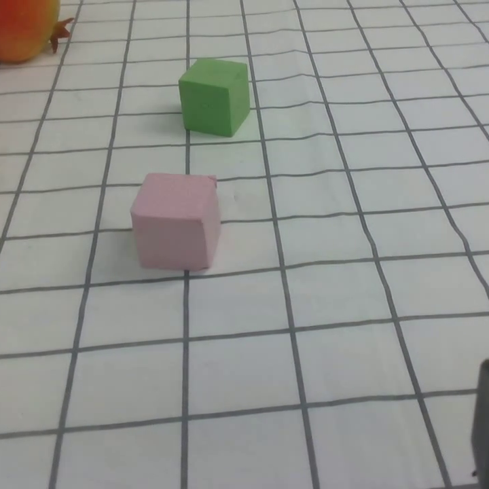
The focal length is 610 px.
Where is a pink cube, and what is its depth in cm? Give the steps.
Location: (175, 221)
Endpoints: (173, 269), (177, 174)
Apparent size = √((177 - 173)² + (269 - 174)²) = 95 px
Real size ≈ 4.7 cm
Depth = focal length × real size / apparent size = 610 × 4.7 / 95 = 30.2 cm
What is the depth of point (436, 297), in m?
0.29
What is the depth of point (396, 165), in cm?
36.6
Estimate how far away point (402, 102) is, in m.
0.42
